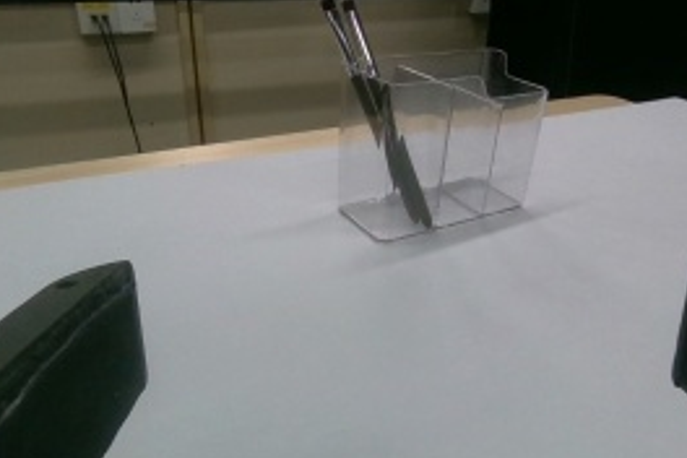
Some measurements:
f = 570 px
Using the camera axes x right, y up, z backward, what are the x, y, z coordinates of the outlet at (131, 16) in cm?
Answer:
-51.3, 52.7, -130.2
